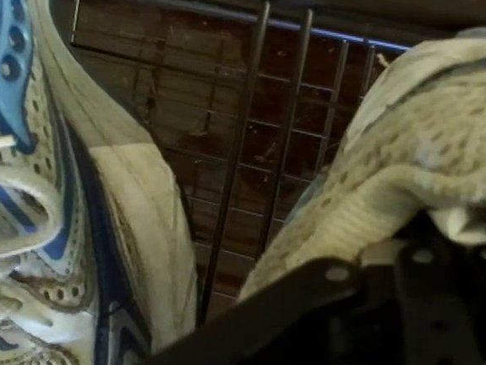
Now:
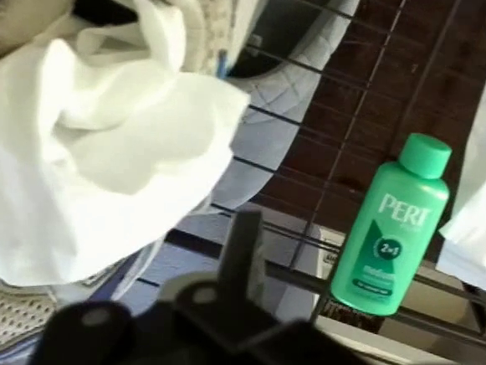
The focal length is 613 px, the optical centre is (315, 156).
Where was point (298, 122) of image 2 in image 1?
out of view
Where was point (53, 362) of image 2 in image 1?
on the gripper
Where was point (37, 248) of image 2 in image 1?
out of view
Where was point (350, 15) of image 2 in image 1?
out of view
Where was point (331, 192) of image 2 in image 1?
out of view
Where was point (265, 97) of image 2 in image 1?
out of view
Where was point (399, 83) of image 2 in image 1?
out of view
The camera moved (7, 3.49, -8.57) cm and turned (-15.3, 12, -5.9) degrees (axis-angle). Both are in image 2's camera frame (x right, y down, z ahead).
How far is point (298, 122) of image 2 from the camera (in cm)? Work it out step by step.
In image 1: out of view, so can't triangulate
Depth ≈ 45.4 cm
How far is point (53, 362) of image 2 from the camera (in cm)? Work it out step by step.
In image 1: it moves with the camera, so can't triangulate
Depth ≈ 9.6 cm
